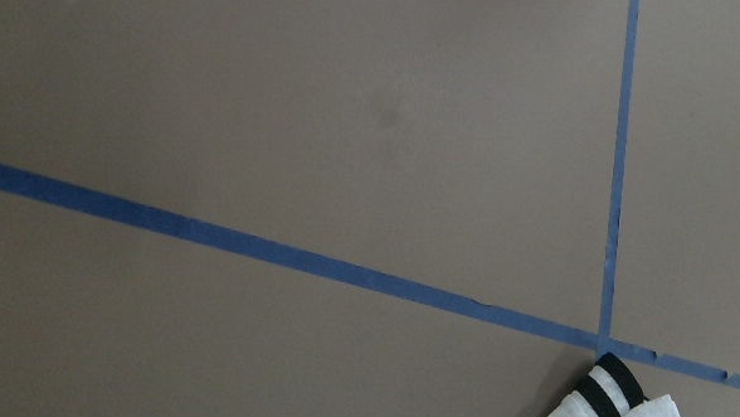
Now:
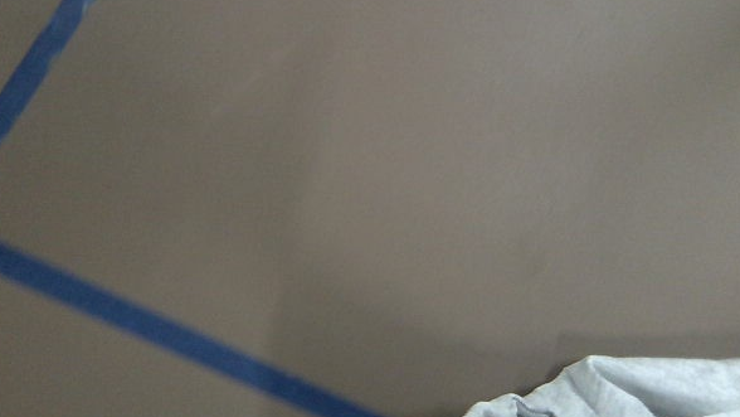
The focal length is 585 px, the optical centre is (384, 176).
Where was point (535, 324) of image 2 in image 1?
[391, 174]
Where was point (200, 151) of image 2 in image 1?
[61, 42]
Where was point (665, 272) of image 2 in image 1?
[494, 125]
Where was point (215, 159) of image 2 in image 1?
[78, 48]
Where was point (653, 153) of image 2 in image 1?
[476, 27]
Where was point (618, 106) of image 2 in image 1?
out of view
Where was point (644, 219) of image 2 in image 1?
[474, 83]
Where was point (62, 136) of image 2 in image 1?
out of view
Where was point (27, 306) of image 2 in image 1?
out of view
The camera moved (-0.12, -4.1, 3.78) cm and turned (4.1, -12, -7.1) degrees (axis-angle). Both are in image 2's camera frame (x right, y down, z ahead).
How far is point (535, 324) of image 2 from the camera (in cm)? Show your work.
Match in image 1: (391, 174)
Lens distortion: small
Corrected for the turn = (391, 174) rotated by (-4.1, 12, 7.1) degrees = (513, 225)
Shift in y = 225 - 324 = -99 px
Pixels from centre = 225 - 176 = 49 px
Depth = (focal length × move down - pixels from centre × move ahead) / shift = (585 × (-4.1) - 49 × 3.78) / (-99) = (-2398.5 - 185.22) / (-99) = -2583.72 / (-99) = 26.1 cm
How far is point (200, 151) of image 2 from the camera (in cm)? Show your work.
Match in image 1: (61, 42)
Lens distortion: small
Corrected for the turn = (61, 42) rotated by (-4.1, 12, 7.1) degrees = (224, 67)
Shift in y = 67 - 151 = -84 px
Pixels from centre = 67 - 176 = -109 px
Depth = (focal length × move down - pixels from centre × move ahead) / shift = (585 × (-4.1) - (-109) × 3.78) / (-84) = (-2398.5 - (-412.02)) / (-84) = -1986.48 / (-84) = 23.6 cm
